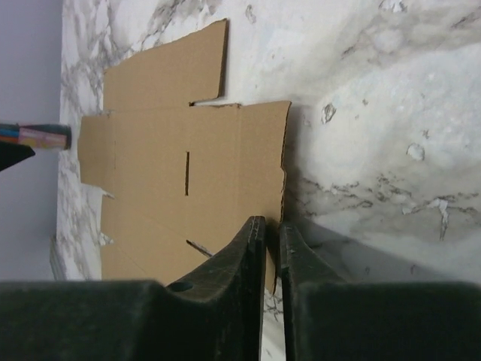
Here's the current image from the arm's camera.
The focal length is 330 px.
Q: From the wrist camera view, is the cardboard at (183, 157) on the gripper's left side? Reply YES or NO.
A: YES
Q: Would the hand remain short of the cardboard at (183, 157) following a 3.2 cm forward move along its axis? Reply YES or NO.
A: YES
